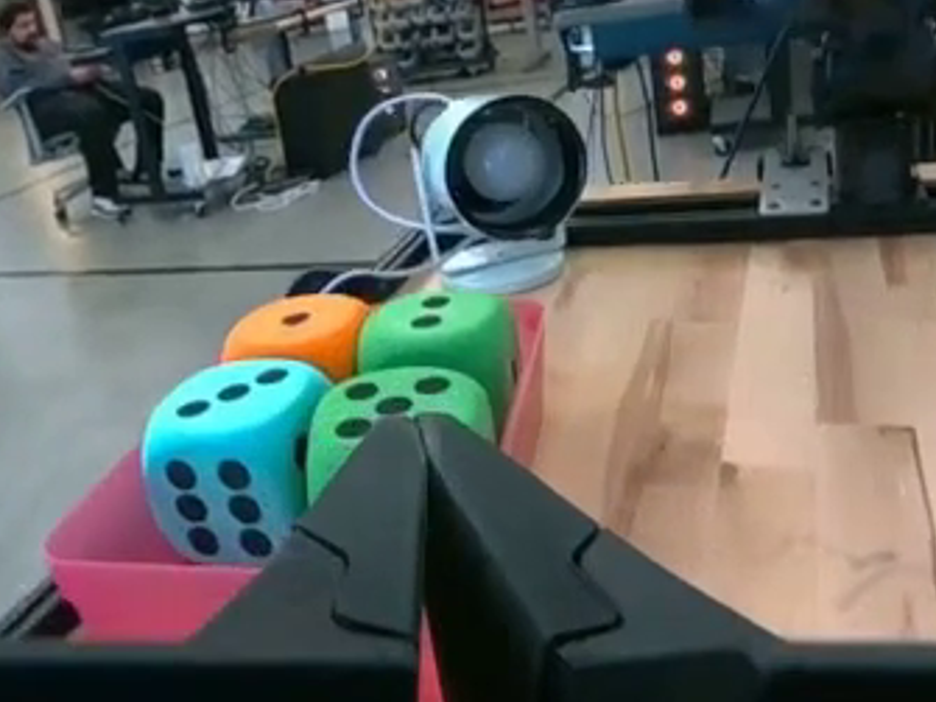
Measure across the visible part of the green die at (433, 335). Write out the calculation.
Actual size: about 8.6 cm
Endpoints: (372, 312), (515, 368)
Apparent size = sqrt((515 - 372)^2 + (368 - 312)^2) = 154 px
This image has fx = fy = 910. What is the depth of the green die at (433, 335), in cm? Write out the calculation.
Depth = focal length * actual size / apparent size = 910 * 8.6 / 154 = 50.8 cm
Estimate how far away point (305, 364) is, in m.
0.461
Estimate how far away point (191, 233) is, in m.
4.373
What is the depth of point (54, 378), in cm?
307.4
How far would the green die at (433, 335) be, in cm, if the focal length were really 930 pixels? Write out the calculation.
Depth = focal length * actual size / apparent size = 930 * 8.6 / 154 = 51.9 cm
